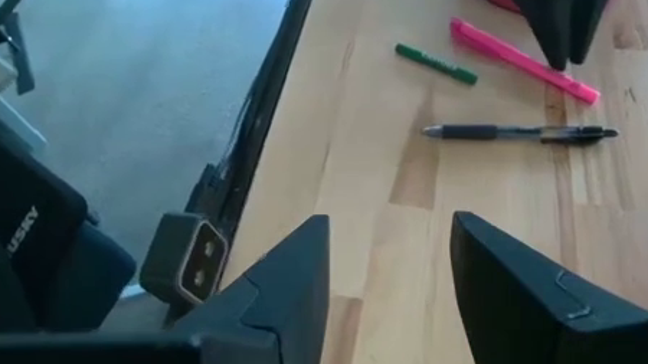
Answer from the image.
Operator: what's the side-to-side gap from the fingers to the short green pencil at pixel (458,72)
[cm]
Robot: Right 8.2 centimetres.
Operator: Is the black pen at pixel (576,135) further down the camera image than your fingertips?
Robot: No.
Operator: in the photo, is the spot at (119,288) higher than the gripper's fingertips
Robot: No.
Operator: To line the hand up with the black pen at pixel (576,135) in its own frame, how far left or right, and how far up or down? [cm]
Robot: Right 15.8 centimetres; down 5.0 centimetres.
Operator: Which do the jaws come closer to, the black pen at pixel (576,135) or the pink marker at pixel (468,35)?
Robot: The black pen.
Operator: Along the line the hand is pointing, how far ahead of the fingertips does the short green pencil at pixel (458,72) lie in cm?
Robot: Approximately 28.2 centimetres.
